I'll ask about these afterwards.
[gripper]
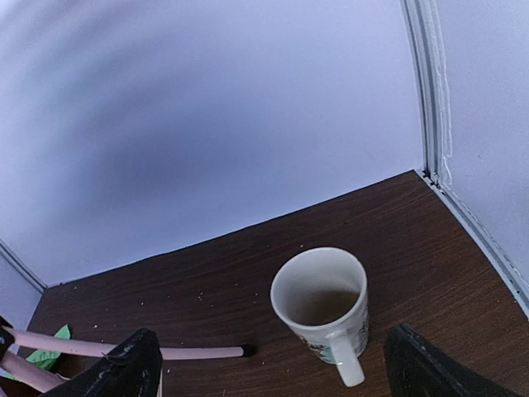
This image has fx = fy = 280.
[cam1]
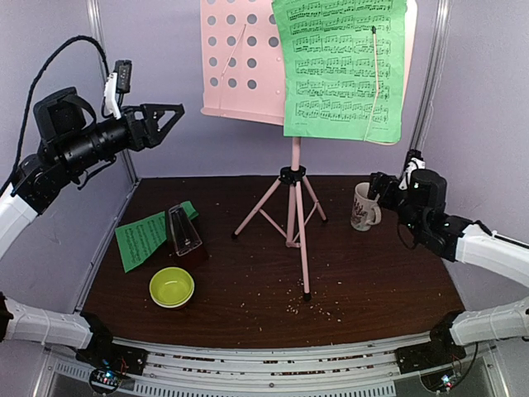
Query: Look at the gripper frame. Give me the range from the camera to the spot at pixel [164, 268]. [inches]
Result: 22.2
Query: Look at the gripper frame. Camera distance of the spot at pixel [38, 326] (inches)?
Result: 21.3
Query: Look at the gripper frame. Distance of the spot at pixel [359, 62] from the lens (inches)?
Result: 16.2
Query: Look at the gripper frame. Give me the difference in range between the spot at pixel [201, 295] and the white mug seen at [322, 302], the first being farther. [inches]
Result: 6.6
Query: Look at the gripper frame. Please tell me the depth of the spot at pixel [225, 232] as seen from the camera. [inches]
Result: 23.2
